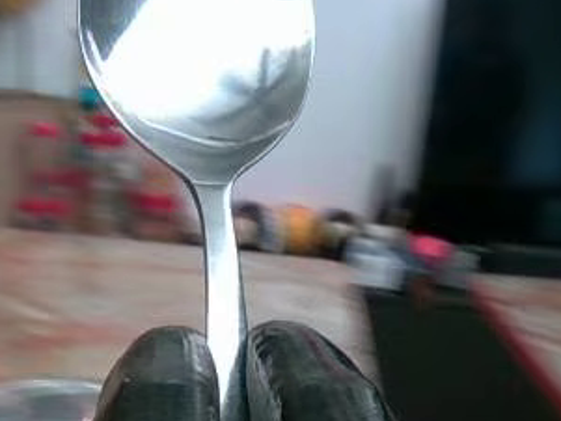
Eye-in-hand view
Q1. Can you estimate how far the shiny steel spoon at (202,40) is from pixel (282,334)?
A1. 6 cm

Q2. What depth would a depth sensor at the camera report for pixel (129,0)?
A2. 13 cm

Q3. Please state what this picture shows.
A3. The picture shows a shiny metal spoon held upright between two dark gripper fingers, with a blurred countertop and various items behind it.

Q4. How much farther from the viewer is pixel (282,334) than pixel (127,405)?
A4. 2 cm

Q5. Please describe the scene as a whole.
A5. A gripper with two dark fingertips holds a reflective metal spoon by its handle in the foreground. Behind it is a blurred, pale, patterned countertop with a row of containers along the back, some of them with red tops. A pale wall and a large dark panel are visible in the background, and a flat dark surface lies at the lower right.

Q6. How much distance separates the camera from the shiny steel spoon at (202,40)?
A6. 13 cm

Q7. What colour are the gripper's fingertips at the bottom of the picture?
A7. Black or dark grey.

